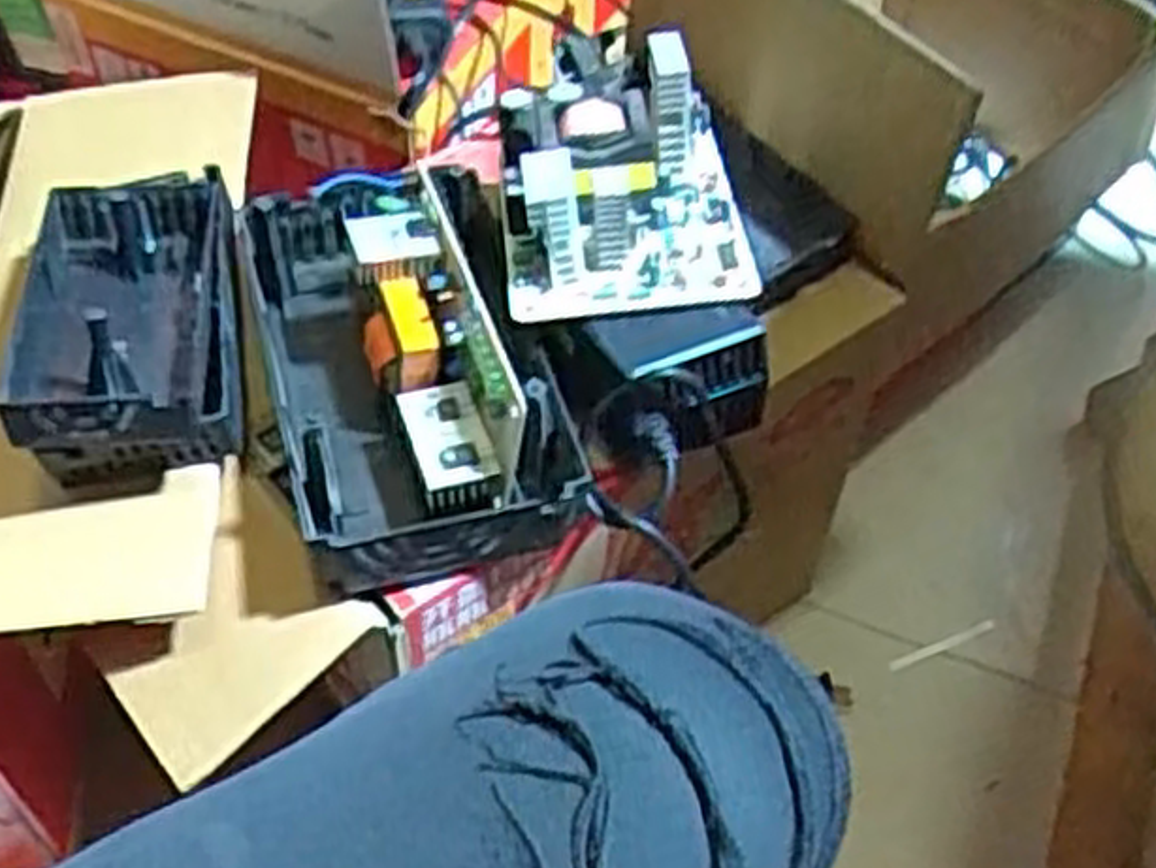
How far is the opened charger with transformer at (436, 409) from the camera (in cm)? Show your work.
Endpoints: (351, 176), (450, 576)
Actual size: about 19.4 cm
Apparent size = sqrt((450 - 351)^2 + (576 - 176)^2) = 412 px
Focal length: about 1350 px
Distance from the camera = focal length * actual size / apparent size = 1350 * 19.4 / 412 = 63.6 cm
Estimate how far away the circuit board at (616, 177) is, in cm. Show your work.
Endpoints: (648, 33), (648, 313)
Actual size: about 13.4 cm
Apparent size = 313 - 33 = 280 px
Distance from the camera = focal length * actual size / apparent size = 1350 * 13.4 / 280 = 64.6 cm
